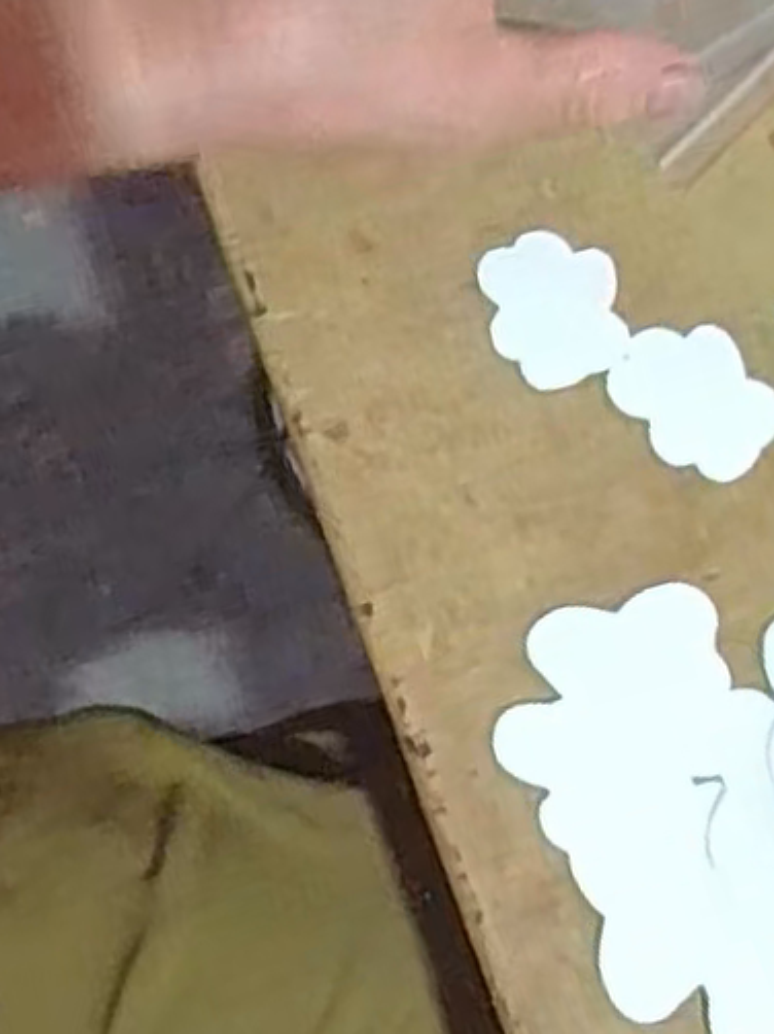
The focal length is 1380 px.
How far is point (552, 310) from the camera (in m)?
0.343
